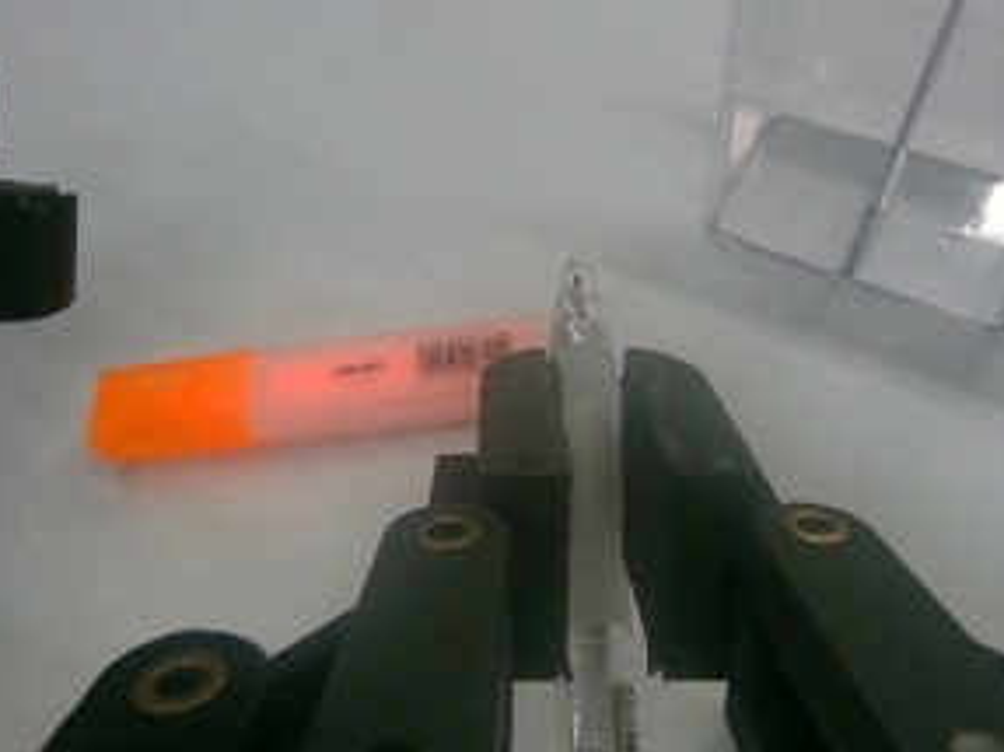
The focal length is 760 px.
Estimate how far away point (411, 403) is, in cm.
18.3
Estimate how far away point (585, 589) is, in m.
0.090
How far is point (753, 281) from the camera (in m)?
0.209
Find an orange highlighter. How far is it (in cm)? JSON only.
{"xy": [320, 393], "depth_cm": 18.3}
